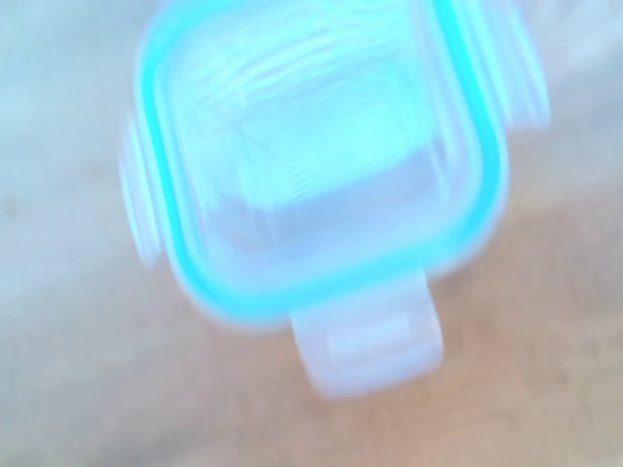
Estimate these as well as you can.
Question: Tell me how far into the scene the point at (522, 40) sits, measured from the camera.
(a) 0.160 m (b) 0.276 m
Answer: b

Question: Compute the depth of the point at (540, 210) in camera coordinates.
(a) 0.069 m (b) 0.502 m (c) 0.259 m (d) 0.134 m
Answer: c

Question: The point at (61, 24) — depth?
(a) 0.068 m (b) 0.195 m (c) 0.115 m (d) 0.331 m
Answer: d

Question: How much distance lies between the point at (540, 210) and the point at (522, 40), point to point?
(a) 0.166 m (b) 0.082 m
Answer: b

